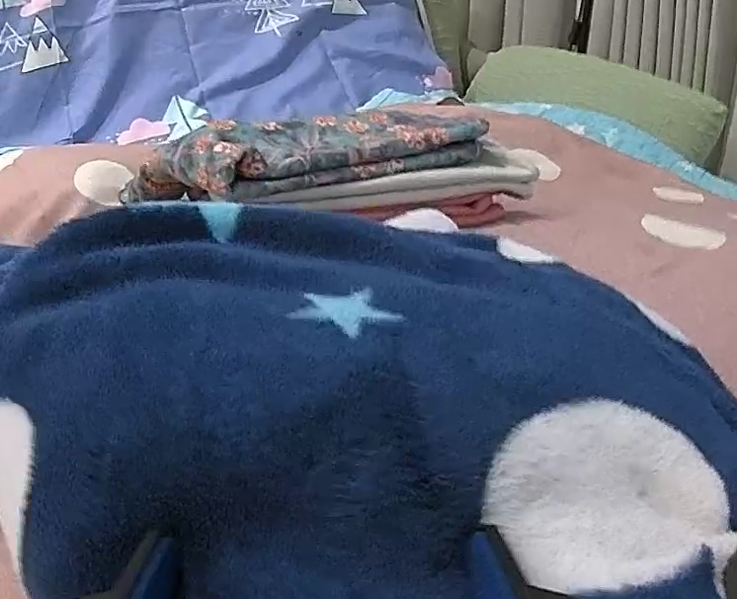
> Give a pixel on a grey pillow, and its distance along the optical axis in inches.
I don't see any grey pillow in this image.
> Can you see a green pillow? Reply YES or NO.
YES
